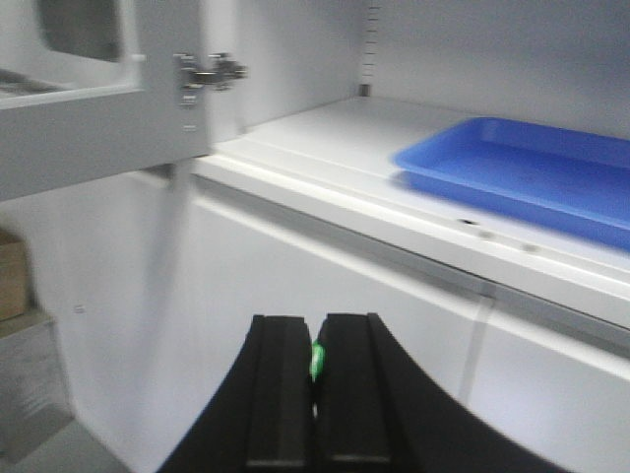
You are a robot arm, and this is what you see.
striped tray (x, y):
No striped tray visible.
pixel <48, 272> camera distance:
1138 millimeters.
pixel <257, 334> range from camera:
109 millimeters.
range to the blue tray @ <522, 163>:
607 millimeters.
